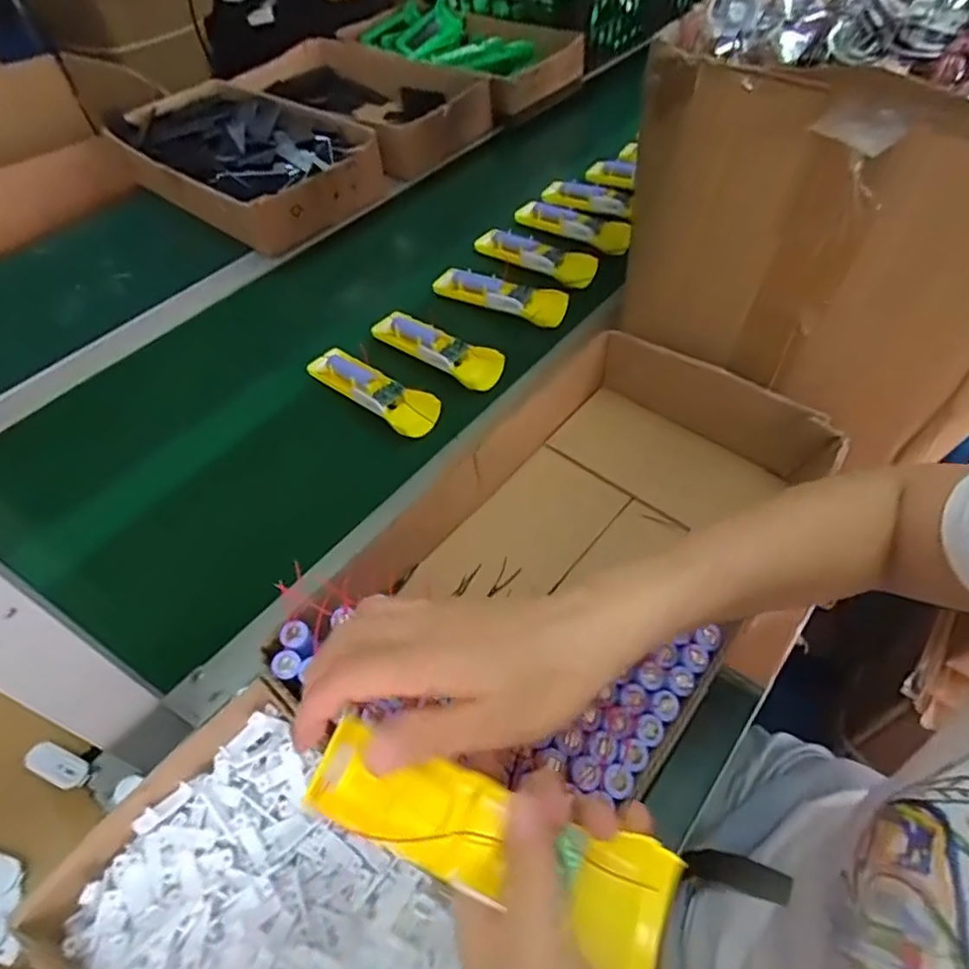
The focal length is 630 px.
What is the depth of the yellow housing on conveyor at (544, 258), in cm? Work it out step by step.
Edge pixels: (475, 240), (595, 276)
Actual size ≈ 15.6 cm
Apparent size = sqrt((595 - 475)^2 + (276 - 240)^2) = 125 px
Depth = focal length * actual size / apparent size = 630 * 15.6 / 125 = 78.6 cm
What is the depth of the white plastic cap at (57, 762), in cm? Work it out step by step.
Edge pixels: (28, 750), (86, 782)
Actual size ≈ 4.6 cm
Apparent size = sqrt((86 - 28)^2 + (782 - 750)^2) = 66 px
Depth = focal length * actual size / apparent size = 630 * 4.6 / 66 = 43.9 cm
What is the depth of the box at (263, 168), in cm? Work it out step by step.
Edge pixels: (114, 118), (374, 204)
Actual size ≈ 38.8 cm
Apparent size = sqrt((374 - 114)^2 + (204 - 118)^2) = 274 px
Depth = focal length * actual size / apparent size = 630 * 38.8 / 274 = 89.2 cm
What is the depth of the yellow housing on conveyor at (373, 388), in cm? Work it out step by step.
Edge pixels: (310, 363), (435, 424)
Actual size ≈ 14.5 cm
Apparent size = sqrt((435 - 310)^2 + (424 - 363)^2) = 139 px
Depth = focal length * actual size / apparent size = 630 * 14.5 / 139 = 65.7 cm
